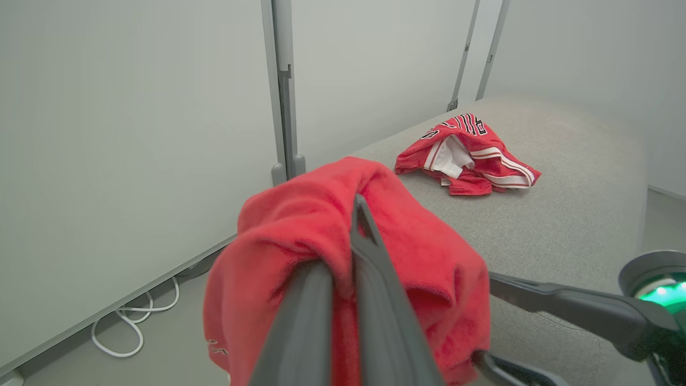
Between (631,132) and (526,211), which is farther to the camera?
(631,132)

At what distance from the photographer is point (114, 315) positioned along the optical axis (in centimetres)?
65.9

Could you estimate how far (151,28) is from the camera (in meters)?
0.457

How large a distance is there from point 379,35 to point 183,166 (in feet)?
2.243

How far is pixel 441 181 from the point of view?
48.7 cm

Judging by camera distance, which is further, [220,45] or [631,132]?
[631,132]

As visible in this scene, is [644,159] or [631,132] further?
[631,132]

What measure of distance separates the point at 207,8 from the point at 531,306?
644 mm

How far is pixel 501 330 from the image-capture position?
340 mm

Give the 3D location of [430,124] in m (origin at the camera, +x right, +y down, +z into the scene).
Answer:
(0.250, -0.193, 0.773)

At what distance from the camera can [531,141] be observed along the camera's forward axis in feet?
2.083

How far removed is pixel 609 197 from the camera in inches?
18.88

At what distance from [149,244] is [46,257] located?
0.167 meters

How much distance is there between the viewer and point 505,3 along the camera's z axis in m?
1.126

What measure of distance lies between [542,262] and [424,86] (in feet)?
3.304

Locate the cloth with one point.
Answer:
(305, 215)

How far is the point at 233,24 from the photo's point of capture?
54.9 centimetres

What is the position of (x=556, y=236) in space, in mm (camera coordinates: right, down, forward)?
(311, 64, 391)
